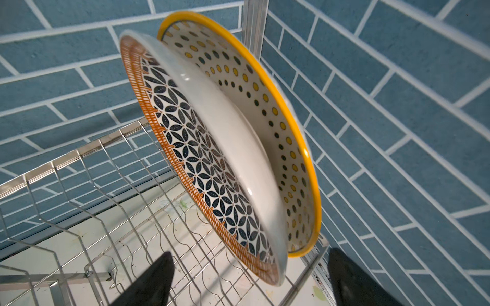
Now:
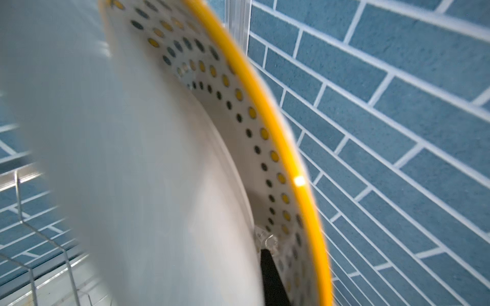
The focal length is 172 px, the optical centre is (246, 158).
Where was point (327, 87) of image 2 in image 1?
[335, 75]
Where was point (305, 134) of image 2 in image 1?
[312, 117]
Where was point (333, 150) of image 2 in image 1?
[335, 134]
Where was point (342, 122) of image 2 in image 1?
[345, 109]
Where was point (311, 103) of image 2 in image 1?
[320, 89]
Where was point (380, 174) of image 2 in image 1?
[373, 159]
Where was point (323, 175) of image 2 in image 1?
[325, 156]
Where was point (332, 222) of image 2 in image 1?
[329, 197]
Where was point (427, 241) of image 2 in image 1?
[404, 218]
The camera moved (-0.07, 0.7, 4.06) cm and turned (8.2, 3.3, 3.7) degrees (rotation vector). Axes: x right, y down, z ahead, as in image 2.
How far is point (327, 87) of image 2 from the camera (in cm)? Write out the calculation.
In image 1: (335, 75)
Lens distortion: small, but non-square pixels can throw off triangulation
Depth by eye ≈ 24.4 cm
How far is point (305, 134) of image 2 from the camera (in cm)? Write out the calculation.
In image 1: (312, 117)
Lens distortion: small
Corrected for the turn = (312, 117) rotated by (-8.2, -3.3, -3.7) degrees = (298, 139)
Disparity in x = 298 - 305 = -7 px, too small to triangulate
Depth by eye ≈ 31.0 cm
